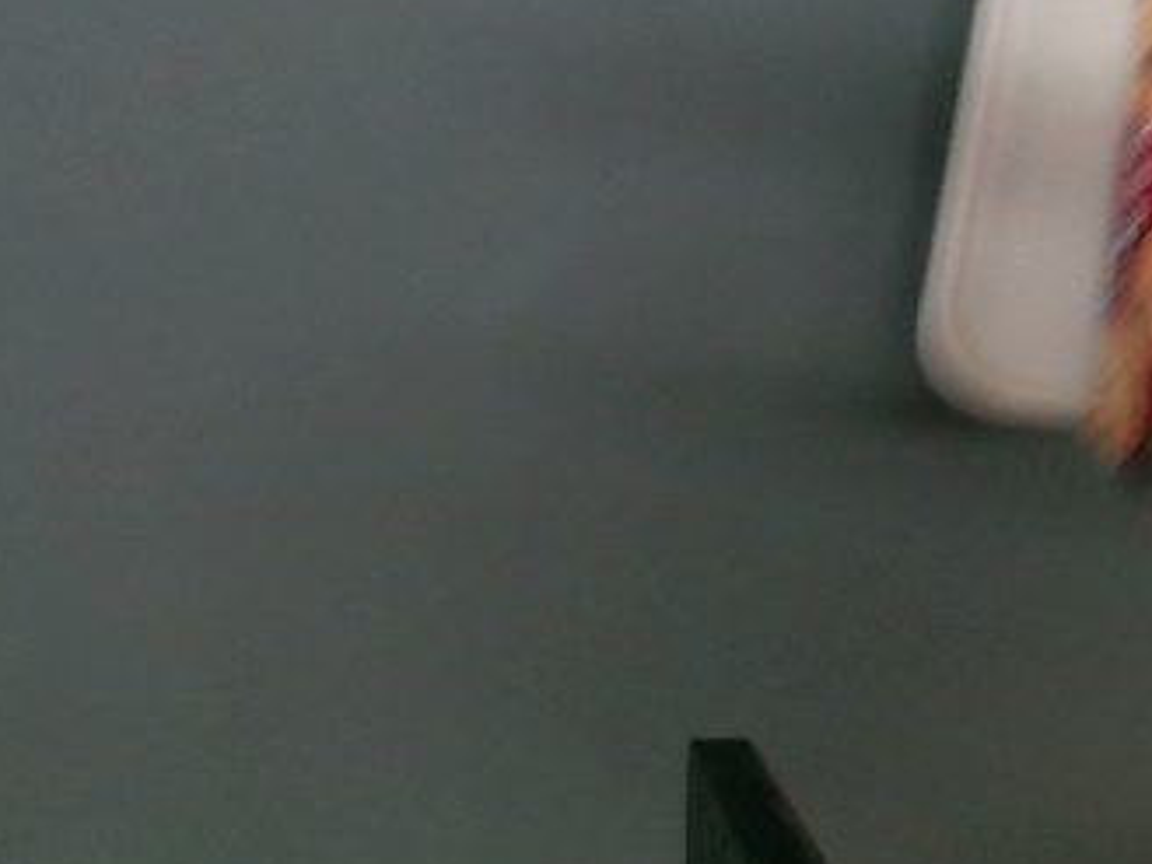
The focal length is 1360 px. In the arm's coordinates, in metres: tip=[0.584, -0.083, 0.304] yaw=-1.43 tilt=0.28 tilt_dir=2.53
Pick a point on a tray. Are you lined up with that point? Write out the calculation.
Tray: pixel (1013, 295)
Going straight down, the gripper lands at: (514, 145)
Offset right in the picture ≈ 0.159 m
Offset up in the picture ≈ -0.042 m
Picture right, in the arm's axes = (cos(yaw), sin(yaw)) = (cos(-1.43), sin(-1.43)) = (0.140, -0.990)
Picture up, in the arm's axes = (-sin(yaw), cos(yaw)) = (0.990, 0.140)
Move = offset right × picture right + offset up × picture up = 0.159 × (0.140, -0.990) + (-0.042) × (0.990, 0.140) = (-0.019, -0.163) m
Goal = tip + move = (0.584, -0.083) + (-0.019, -0.163) = (0.565, -0.246) m
Distance to move = √((-0.019)² + (-0.163)²) = 0.164 m
Lined up (within 0.02 m)? 0.164 ≥ 0.02, so no
